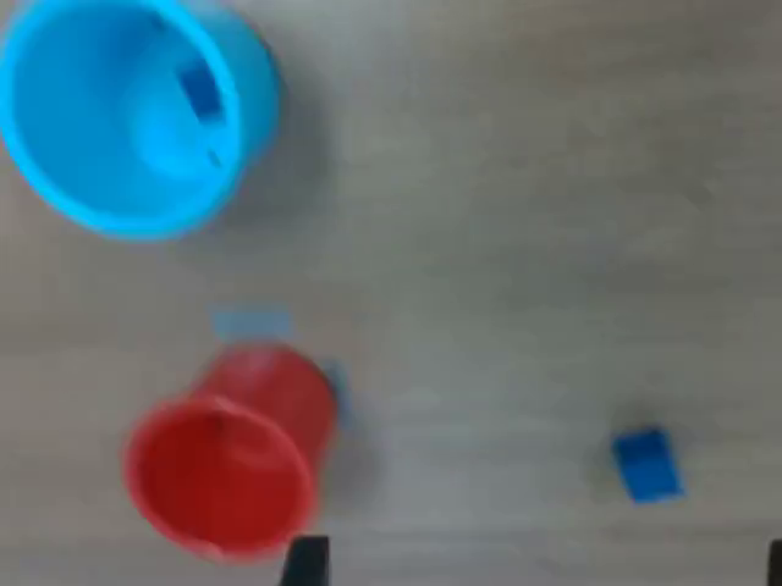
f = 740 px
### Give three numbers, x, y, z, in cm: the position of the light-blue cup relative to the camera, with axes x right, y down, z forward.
(-11.5, -8.8, 34.7)

